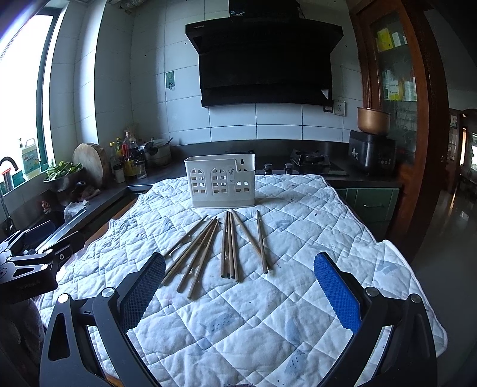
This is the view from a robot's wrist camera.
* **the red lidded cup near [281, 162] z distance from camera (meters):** Red lidded cup not visible.
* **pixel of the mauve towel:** No mauve towel in view.
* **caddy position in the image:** [222, 181]
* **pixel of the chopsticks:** [205, 254]
